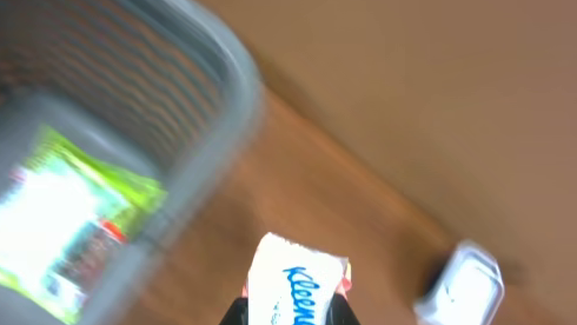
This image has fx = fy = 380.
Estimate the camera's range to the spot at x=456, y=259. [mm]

It's 568 mm away.

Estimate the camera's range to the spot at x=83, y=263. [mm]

It's 418 mm away.

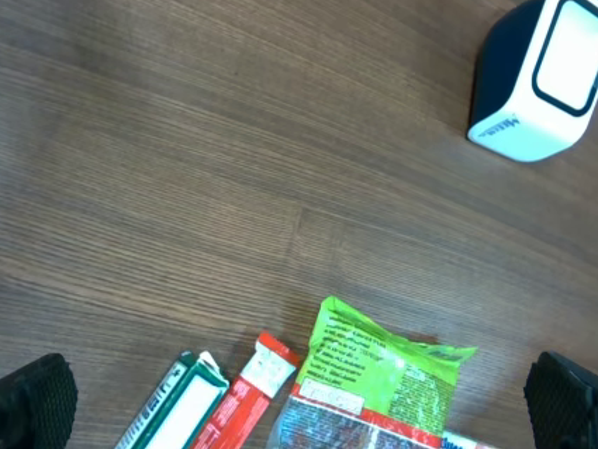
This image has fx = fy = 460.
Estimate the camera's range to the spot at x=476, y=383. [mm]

It's 377 mm away.

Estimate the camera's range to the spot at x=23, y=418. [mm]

It's 79 mm away.

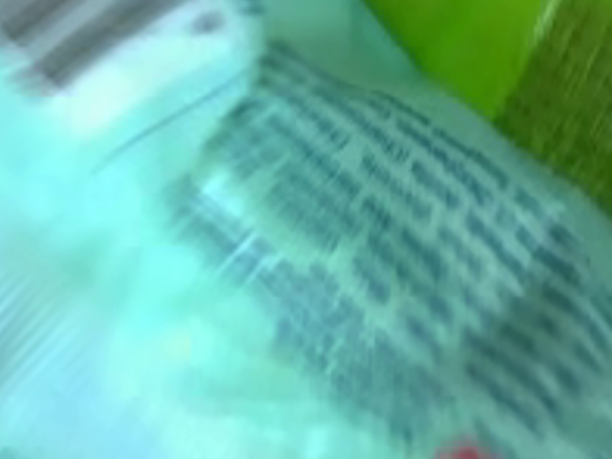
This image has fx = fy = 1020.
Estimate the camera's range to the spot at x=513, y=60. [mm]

It's 118 mm away.

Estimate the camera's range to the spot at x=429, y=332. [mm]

It's 105 mm away.

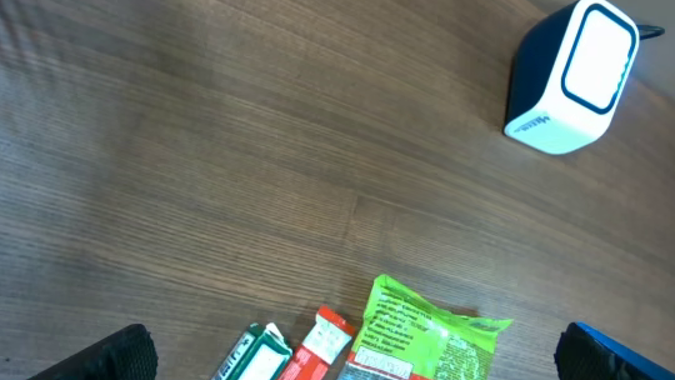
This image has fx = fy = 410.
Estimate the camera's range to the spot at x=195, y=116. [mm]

It's 290 mm away.

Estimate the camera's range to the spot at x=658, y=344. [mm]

It's 447 mm away.

